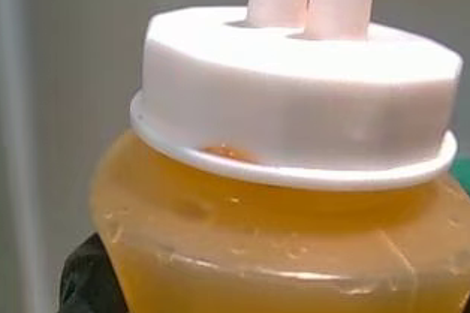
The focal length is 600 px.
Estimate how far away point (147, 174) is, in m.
0.07
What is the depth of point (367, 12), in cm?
6.2
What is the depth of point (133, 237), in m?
0.06
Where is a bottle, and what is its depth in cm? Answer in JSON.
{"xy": [289, 229], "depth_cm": 5.8}
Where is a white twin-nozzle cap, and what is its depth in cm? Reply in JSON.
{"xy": [282, 90], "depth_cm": 5.6}
